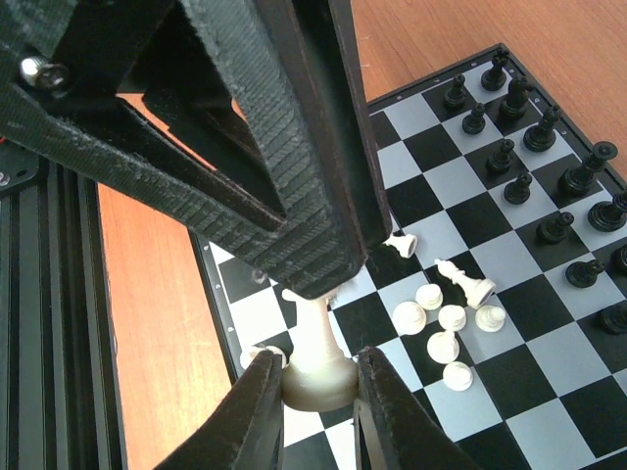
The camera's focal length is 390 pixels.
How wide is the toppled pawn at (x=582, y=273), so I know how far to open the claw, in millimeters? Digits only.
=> 20
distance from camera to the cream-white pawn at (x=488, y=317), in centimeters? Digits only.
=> 21.7
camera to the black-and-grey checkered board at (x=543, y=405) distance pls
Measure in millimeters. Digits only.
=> 208
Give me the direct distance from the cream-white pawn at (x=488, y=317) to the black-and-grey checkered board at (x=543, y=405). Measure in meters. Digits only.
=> 0.054
